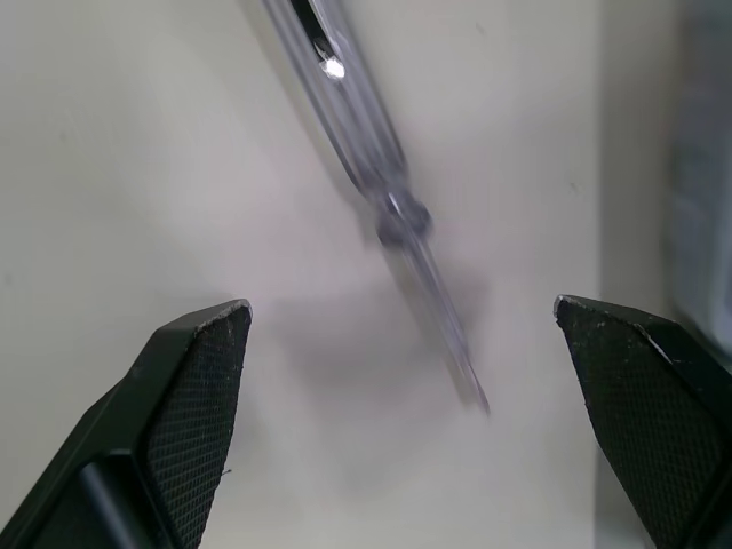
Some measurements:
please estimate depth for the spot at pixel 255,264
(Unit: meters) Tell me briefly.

Along the camera's viewing axis, the spot at pixel 255,264 is 0.102 meters out.

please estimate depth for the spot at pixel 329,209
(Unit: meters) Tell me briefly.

Along the camera's viewing axis, the spot at pixel 329,209 is 0.099 meters out.

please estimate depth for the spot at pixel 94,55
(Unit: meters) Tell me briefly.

Along the camera's viewing axis, the spot at pixel 94,55 is 0.082 meters out.

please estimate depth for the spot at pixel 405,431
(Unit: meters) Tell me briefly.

Along the camera's viewing axis, the spot at pixel 405,431 is 0.126 meters out.

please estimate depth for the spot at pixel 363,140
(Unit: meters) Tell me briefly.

Along the camera's viewing axis, the spot at pixel 363,140 is 0.093 meters out.

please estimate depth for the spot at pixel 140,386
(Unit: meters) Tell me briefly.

Along the camera's viewing axis, the spot at pixel 140,386 is 0.063 meters out.

